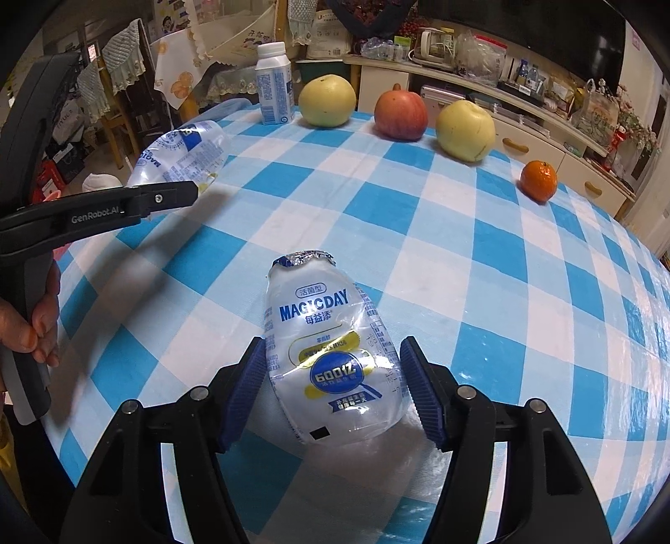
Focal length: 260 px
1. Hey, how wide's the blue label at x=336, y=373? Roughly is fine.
Probably around 21 millimetres.
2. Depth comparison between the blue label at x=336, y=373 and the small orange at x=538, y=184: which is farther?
I'd go with the small orange.
